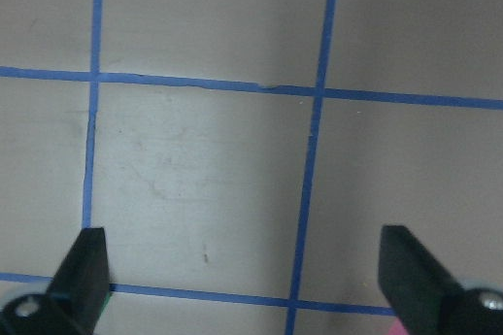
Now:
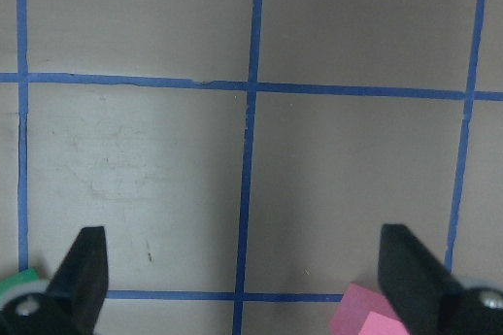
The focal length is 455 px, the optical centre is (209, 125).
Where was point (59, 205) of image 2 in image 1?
[122, 202]
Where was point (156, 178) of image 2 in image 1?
[217, 180]
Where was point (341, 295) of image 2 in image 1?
hidden
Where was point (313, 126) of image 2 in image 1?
[378, 136]
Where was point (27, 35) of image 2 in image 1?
[100, 36]
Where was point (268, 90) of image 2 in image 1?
[335, 97]
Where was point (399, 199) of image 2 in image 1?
[465, 215]
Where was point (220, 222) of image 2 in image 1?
[279, 228]
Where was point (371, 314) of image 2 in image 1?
hidden
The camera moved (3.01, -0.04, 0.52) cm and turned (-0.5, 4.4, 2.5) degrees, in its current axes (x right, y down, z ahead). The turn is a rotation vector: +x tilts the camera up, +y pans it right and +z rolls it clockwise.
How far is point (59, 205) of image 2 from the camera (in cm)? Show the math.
Same point in image 1: (122, 202)
Lens distortion: small
Without the rotation = (122, 202) rotated by (0.5, -4.4, -2.5) degrees = (89, 204)
Shift in x = 89 − 59 = 30 px
Pixels from centre = 89 − 209 = -120 px
Depth = (focal length × move right − pixels from centre × move ahead) / shift = (455 × 3.01 − (-120) × 0.52) / 30 = (1369.55 − (-62.4)) / 30 = 1431.95 / 30 = 47.7 cm
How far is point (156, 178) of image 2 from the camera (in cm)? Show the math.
Same point in image 1: (217, 180)
Lens distortion: small
Without the rotation = (217, 180) rotated by (0.5, -4.4, -2.5) degrees = (184, 176)
Shift in x = 184 − 156 = 28 px
Pixels from centre = 184 − 209 = -25 px
Depth = (focal length × move right − pixels from centre × move ahead) / shift = (455 × 3.01 − (-25) × 0.52) / 28 = (1369.55 − (-13)) / 28 = 1382.55 / 28 = 49.4 cm
